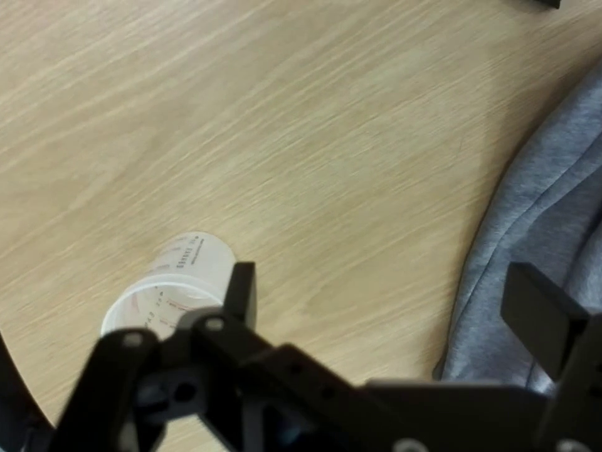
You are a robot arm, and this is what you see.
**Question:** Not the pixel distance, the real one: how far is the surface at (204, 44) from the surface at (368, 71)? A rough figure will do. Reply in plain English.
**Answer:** The real-world distance between the surface at (204, 44) and the surface at (368, 71) is approximately 5 inches.

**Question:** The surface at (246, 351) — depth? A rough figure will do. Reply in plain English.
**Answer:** From the viewpoint of this photo, the surface at (246, 351) is 4 inches away.

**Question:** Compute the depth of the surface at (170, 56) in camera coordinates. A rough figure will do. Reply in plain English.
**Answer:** Looking through the camera, the surface at (170, 56) is about 13 inches away.

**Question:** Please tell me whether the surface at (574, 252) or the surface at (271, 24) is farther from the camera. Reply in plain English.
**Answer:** For the surface at (574, 252) versus the surface at (271, 24), the deeper object is the surface at (574, 252).

